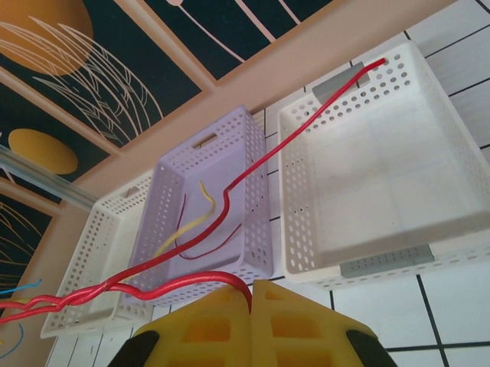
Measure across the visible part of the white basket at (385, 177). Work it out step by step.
Real size ≈ 21.0 cm
Opposite edges: (280, 182), (475, 146)
Apparent size = √((475 − 280)² + (182 − 146)²) = 198 px
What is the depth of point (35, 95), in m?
0.69
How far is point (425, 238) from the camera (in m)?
0.33
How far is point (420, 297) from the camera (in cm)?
30.8
